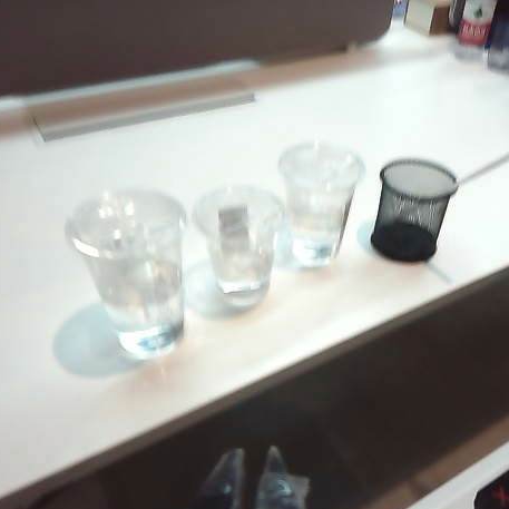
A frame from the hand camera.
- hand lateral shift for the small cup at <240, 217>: left: 2 inches
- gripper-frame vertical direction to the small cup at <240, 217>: down
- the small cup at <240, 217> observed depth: 20 inches
